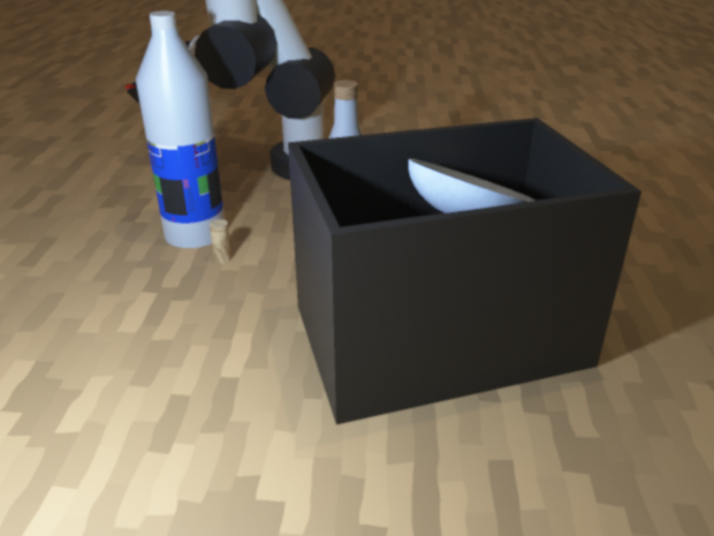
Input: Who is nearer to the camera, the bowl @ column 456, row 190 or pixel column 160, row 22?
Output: the bowl @ column 456, row 190
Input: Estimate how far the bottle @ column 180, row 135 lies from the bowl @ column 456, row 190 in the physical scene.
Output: 0.405 meters
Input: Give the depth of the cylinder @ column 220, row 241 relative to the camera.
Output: 0.875 meters
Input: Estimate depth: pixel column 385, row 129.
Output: 1.304 meters
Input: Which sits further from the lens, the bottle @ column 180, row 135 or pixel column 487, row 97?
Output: pixel column 487, row 97
